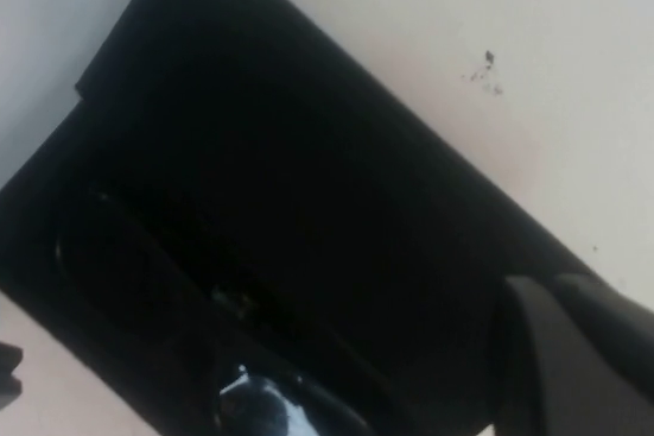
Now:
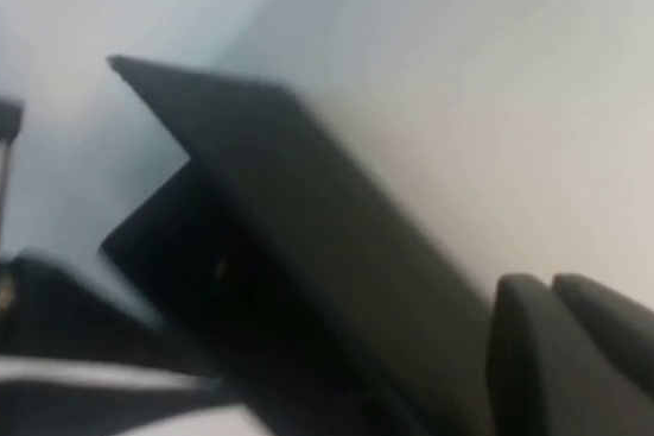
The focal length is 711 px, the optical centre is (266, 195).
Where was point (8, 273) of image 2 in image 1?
moved
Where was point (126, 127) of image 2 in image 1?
out of view
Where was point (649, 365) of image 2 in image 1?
on the gripper
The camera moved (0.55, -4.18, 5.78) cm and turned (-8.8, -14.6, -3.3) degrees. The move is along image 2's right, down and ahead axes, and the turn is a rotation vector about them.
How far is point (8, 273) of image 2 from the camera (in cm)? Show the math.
Match in image 1: it moved, so can't triangulate
Depth ≈ 17.4 cm
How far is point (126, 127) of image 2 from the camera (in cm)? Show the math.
Match in image 1: out of view, so can't triangulate
Depth ≈ 23.0 cm
